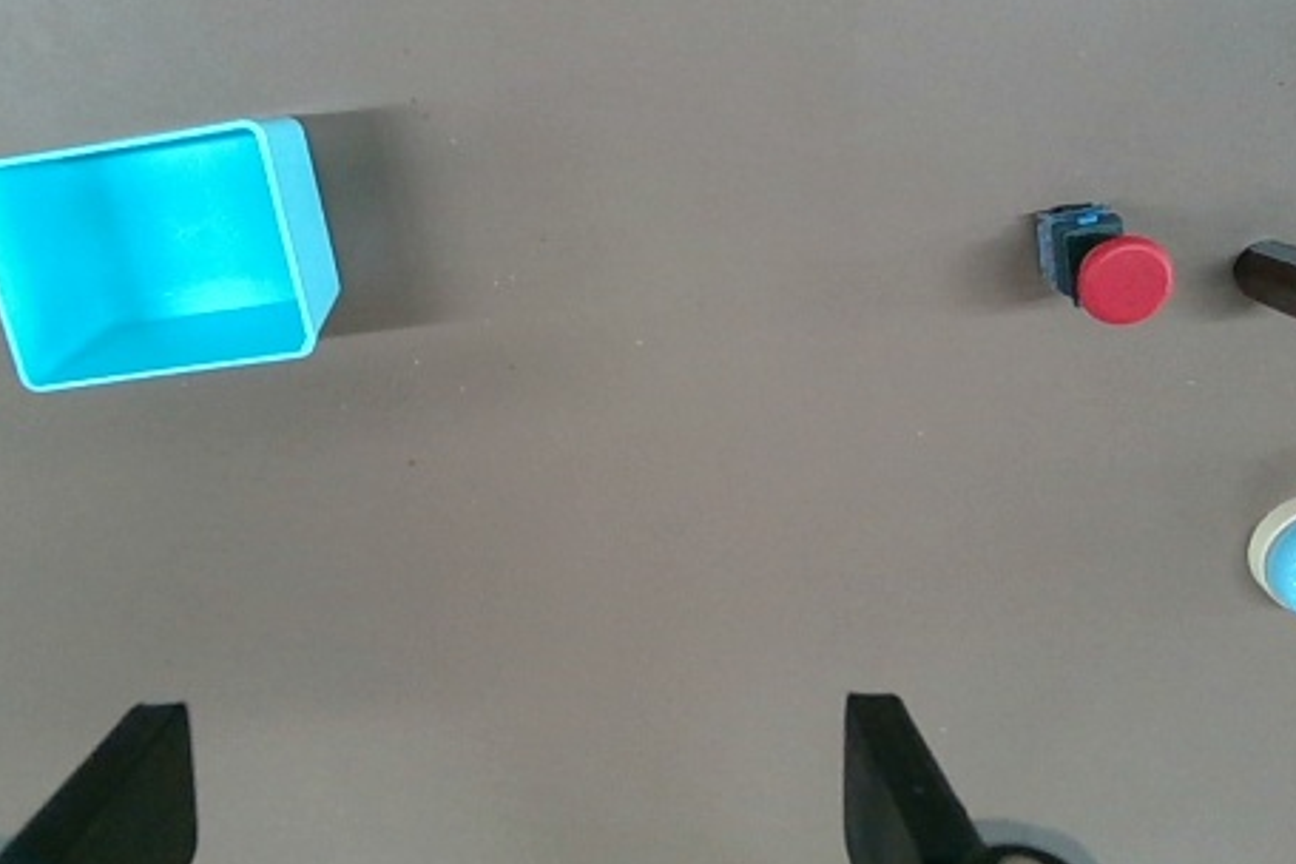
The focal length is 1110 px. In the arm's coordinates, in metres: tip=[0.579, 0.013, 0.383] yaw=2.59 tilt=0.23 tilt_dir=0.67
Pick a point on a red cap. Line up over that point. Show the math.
Red cap: pixel (1126, 279)
Where the gripper would land: (637, 191)
Gap right in the picture ≈ 0.208 m
Gap up in the picture ≈ -0.023 m
Picture right, in the arm's axes = (cos(yaw), sin(yaw)) = (cos(2.59), sin(2.59)) = (-0.852, 0.524)
Picture up, in the arm's axes = (-sin(yaw), cos(yaw)) = (-0.524, -0.852)
Move = gap right × picture right + gap up × picture up = 0.208 × (-0.852, 0.524) + (-0.023) × (-0.524, -0.852) = (-0.165, 0.129) m
Target = tip + move = (0.579, 0.013) + (-0.165, 0.129) = (0.414, 0.142) m
Distance to move = √((-0.165)² + 0.129²) = 0.209 m
Lined up already (within 0.02 m)? 0.209 ≥ 0.02, so no
